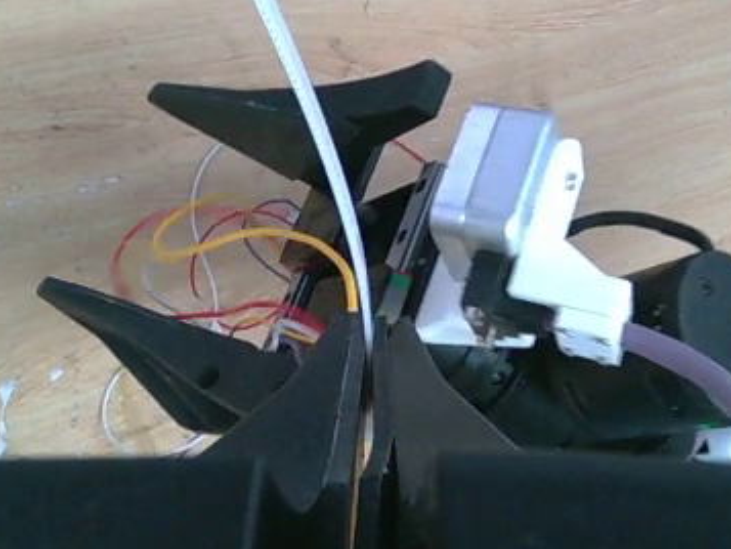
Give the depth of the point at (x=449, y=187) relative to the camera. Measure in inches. 8.3 in
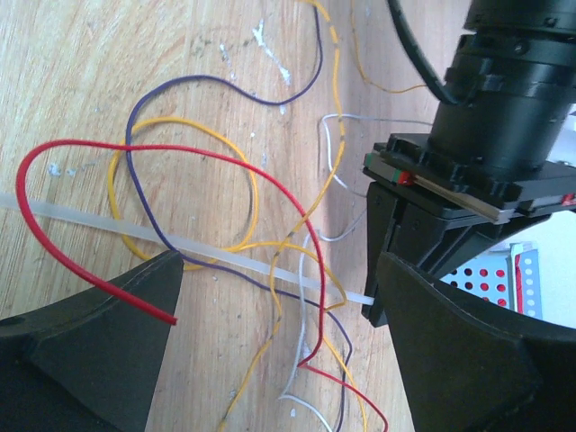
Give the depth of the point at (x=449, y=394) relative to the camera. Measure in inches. 3.3 in
